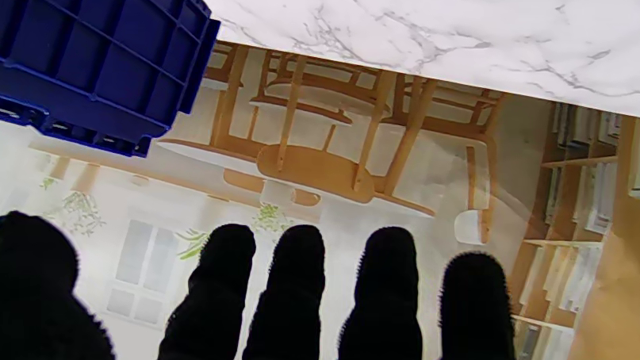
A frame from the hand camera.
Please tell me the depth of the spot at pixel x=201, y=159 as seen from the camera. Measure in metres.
0.640 m
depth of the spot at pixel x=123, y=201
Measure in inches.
24.4 in
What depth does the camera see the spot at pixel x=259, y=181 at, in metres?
0.638 m
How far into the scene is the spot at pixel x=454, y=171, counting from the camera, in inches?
26.1 in
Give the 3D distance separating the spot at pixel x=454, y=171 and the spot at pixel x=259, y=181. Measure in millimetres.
283 mm
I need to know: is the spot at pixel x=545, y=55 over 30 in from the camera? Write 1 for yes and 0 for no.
0
